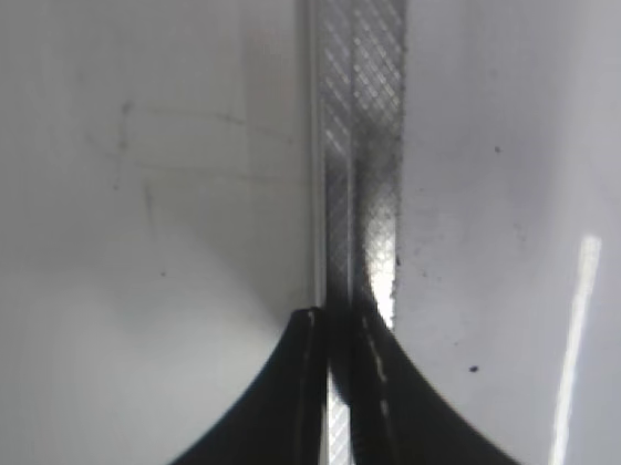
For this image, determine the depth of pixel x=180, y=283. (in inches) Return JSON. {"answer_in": 5.1}
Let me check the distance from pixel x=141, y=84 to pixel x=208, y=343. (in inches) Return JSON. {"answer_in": 2.5}
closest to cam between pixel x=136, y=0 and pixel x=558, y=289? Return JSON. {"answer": "pixel x=136, y=0"}
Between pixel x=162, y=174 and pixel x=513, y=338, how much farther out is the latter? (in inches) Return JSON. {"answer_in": 0.8}
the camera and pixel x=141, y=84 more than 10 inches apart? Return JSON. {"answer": false}
